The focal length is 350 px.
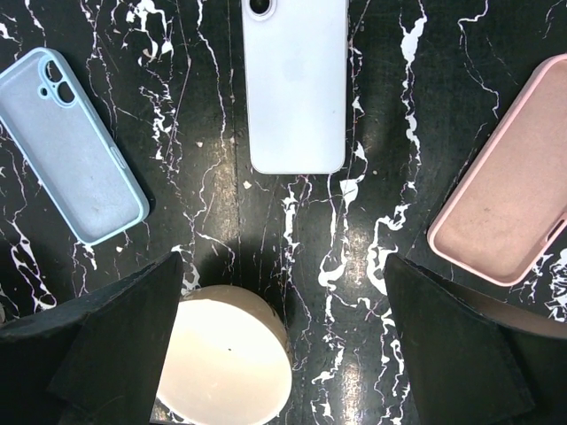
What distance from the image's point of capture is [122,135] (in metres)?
0.281

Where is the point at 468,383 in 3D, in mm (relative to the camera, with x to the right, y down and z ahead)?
(43, 40, 81)

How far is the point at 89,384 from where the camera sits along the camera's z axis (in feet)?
0.261

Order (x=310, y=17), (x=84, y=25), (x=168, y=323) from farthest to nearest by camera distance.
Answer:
1. (x=84, y=25)
2. (x=310, y=17)
3. (x=168, y=323)

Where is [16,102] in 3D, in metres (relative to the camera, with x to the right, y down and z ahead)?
(-0.225, -0.095, 0.285)

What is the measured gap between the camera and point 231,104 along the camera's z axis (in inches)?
10.27

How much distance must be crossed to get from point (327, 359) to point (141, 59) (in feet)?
0.960

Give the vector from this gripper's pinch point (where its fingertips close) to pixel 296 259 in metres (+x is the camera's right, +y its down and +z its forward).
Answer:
(0.010, 0.017, 0.140)

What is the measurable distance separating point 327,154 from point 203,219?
116 millimetres

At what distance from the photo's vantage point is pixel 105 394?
0.087m

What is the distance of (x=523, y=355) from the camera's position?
0.062 meters

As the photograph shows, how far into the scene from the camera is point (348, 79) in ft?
0.799

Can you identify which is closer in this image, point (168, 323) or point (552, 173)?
point (168, 323)

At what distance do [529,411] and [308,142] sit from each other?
0.212 m

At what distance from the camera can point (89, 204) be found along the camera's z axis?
303mm

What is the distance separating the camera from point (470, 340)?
0.260ft

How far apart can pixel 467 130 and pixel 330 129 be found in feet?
0.315

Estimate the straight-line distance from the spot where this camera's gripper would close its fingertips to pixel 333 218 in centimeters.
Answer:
13.2

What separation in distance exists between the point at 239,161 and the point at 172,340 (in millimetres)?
143

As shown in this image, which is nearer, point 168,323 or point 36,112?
point 168,323

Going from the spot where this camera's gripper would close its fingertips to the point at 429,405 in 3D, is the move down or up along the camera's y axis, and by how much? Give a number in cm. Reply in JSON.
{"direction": "down", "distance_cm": 3.8}

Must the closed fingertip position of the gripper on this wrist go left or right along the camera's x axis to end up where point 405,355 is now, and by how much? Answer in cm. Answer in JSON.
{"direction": "right", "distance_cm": 4.5}

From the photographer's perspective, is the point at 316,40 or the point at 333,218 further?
the point at 333,218

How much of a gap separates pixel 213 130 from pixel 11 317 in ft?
0.979

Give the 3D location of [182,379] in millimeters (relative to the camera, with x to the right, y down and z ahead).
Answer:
(-81, 126, 266)

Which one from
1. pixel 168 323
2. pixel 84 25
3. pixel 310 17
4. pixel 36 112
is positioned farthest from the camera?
pixel 36 112

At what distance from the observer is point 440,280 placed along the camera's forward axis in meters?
0.110
